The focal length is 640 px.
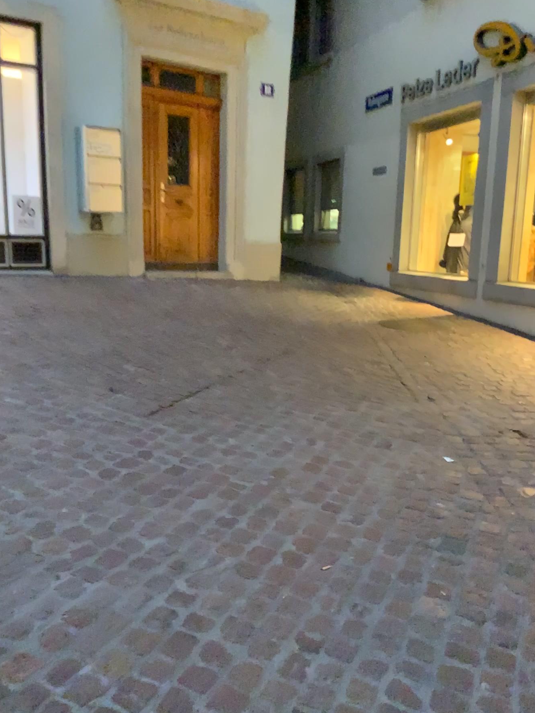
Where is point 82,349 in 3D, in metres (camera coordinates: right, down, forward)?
(-1.30, -0.05, 4.48)

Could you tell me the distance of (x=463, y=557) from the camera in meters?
2.35

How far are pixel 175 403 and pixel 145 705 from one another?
7.16ft

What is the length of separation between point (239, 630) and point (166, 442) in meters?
1.37

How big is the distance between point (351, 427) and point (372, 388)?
2.65 feet

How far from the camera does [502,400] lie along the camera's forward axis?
4219 mm

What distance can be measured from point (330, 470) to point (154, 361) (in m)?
1.83

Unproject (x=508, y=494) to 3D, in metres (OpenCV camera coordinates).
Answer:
(1.09, 0.62, 2.90)

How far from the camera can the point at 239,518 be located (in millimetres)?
2498

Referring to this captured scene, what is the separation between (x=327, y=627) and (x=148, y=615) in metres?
0.53

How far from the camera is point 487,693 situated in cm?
172

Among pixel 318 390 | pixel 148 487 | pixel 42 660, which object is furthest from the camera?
pixel 318 390

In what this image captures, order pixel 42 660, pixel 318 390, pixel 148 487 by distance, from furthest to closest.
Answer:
pixel 318 390, pixel 148 487, pixel 42 660

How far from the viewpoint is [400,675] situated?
1745mm

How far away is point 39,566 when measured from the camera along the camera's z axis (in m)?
2.05

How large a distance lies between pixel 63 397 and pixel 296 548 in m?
1.81

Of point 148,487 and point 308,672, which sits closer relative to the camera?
point 308,672

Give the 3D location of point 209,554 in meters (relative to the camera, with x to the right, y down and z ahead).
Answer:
(-0.20, 0.69, 2.23)

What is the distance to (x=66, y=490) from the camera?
8.36 ft

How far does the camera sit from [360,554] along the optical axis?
2.32 metres

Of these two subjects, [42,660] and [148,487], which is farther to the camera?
[148,487]

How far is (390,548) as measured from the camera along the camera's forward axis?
93.4 inches
